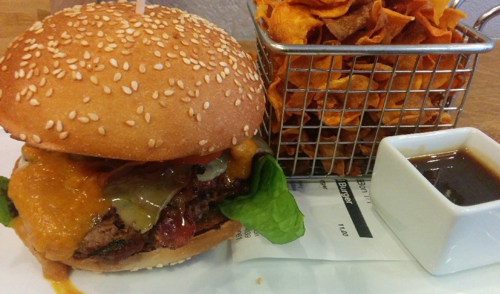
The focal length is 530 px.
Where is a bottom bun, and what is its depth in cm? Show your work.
Position in the image: (161, 253)
Edges: (63, 262), (241, 225)
Size in the image = √((241 - 63)² + (262 - 225)²) = 182 px
Physical size ≈ 8.0 cm
Depth = focal length · physical size / size in the image = 530 · 8.0 / 182 = 23.3 cm
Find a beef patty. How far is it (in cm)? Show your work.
Position in the image: (168, 224)
Edges: (75, 258), (248, 187)
Size in the image = √((248 - 75)² + (258 - 187)²) = 187 px
Physical size ≈ 8.0 cm
Depth = focal length · physical size / size in the image = 530 · 8.0 / 187 = 22.7 cm
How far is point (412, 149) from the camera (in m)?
0.261
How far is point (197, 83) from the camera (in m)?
0.212
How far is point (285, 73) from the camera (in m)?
0.261
